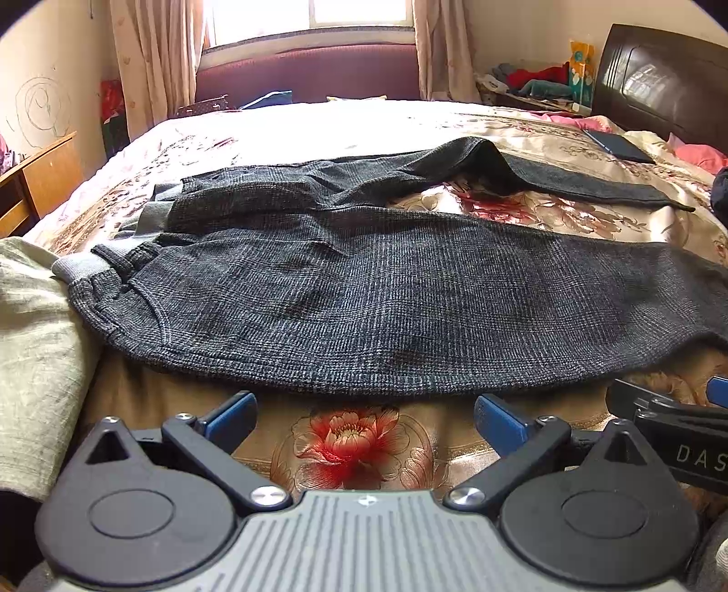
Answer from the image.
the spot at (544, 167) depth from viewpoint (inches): 17.2
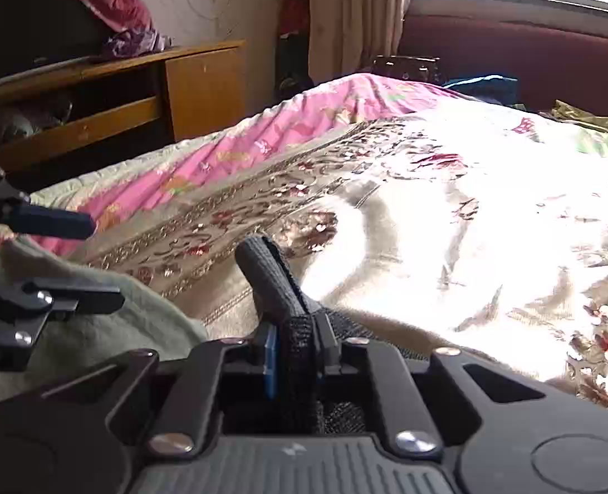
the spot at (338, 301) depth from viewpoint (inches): 13.1
